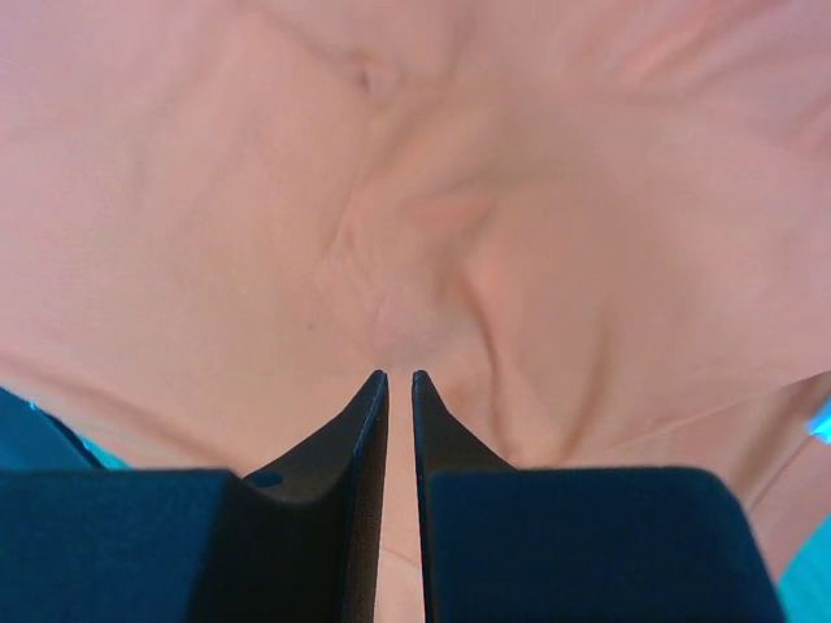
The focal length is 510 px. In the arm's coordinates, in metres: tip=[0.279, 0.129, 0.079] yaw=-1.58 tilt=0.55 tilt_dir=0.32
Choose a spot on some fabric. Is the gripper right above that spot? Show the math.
Fabric: at (549, 204)
Where the gripper would land: (436, 305)
Error right in the image ≈ 0.043 m
Error up in the image ≈ 0.042 m
Image right, in the arm's axes = (cos(yaw), sin(yaw)) = (cos(-1.58), sin(-1.58)) = (-0.009, -1.000)
Image up, in the arm's axes = (-sin(yaw), cos(yaw)) = (1.000, -0.009)
Move = error right × image right + error up × image up = 0.043 × (-0.009, -1.000) + 0.042 × (1.000, -0.009) = (0.042, -0.043) m
Target = tip + move = (0.279, 0.129) + (0.042, -0.043) = (0.321, 0.086) m
Length of the move = √(0.042² + (-0.043)²) = 0.060 m
Lined up (within 0.02 m)? 0.060 ≥ 0.02, so no
